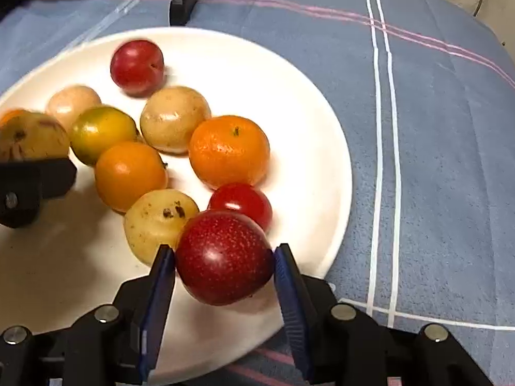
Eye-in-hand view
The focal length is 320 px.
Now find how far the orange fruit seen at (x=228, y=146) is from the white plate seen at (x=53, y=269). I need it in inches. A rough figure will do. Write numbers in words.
Five inches
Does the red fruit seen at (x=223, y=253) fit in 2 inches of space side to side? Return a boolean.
True
